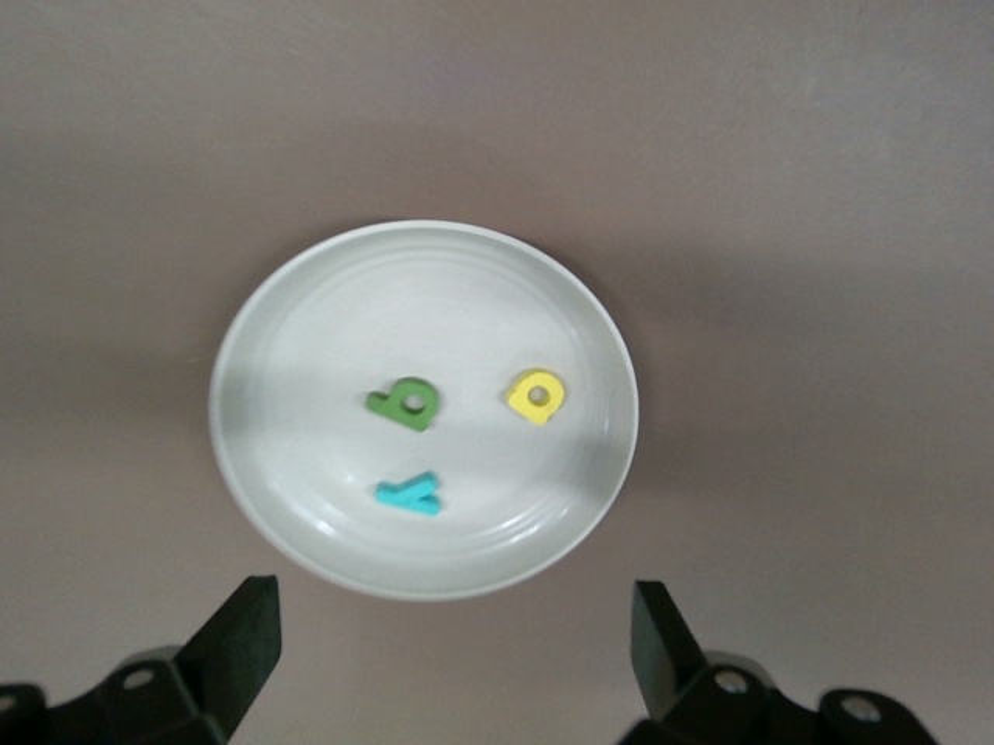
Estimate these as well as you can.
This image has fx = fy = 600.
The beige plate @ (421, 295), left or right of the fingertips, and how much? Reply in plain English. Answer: Something like 2.5 cm left.
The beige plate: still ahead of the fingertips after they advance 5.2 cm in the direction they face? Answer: Yes.
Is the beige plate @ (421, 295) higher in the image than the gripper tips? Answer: Yes.
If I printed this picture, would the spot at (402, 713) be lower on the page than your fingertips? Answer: Yes.
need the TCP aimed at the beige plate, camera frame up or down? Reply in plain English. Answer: Camera frame says up.
